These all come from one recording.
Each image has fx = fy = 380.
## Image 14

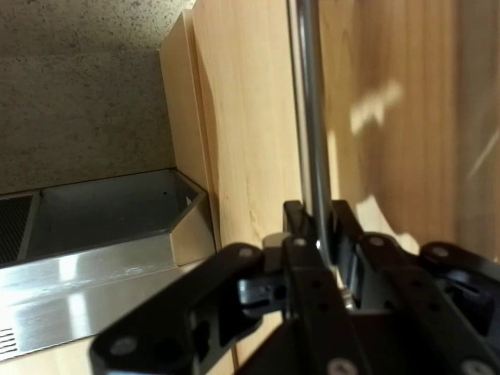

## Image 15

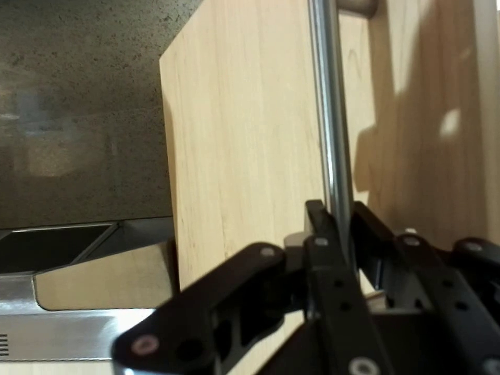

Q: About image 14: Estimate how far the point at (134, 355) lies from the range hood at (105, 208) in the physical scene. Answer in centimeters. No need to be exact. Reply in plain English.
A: Straight line: 68 cm.
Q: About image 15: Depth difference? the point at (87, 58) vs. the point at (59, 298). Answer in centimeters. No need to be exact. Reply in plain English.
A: The point at (87, 58) is 45 cm farther back.
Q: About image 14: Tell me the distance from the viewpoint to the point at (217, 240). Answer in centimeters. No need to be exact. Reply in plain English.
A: 51 cm, roughly.
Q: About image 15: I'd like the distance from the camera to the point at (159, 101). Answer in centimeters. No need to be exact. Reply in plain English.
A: Somewhere near 79 cm.
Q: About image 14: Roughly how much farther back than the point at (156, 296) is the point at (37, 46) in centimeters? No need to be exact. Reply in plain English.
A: 56 cm.
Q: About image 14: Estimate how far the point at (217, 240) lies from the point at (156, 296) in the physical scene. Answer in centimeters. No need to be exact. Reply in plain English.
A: Close to 41 cm.
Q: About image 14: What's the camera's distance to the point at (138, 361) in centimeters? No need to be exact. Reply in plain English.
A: Around 8 cm.
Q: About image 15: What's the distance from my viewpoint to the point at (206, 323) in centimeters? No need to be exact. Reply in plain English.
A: The camera is 9 cm from the point at (206, 323).
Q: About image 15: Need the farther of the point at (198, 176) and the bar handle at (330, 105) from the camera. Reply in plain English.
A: The point at (198, 176) is more distant.
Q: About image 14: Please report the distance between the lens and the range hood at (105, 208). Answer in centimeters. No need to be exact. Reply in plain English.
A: It's roughly 71 cm from the lens.
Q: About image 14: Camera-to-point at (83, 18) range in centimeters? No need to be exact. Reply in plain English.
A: It's 68 cm away.
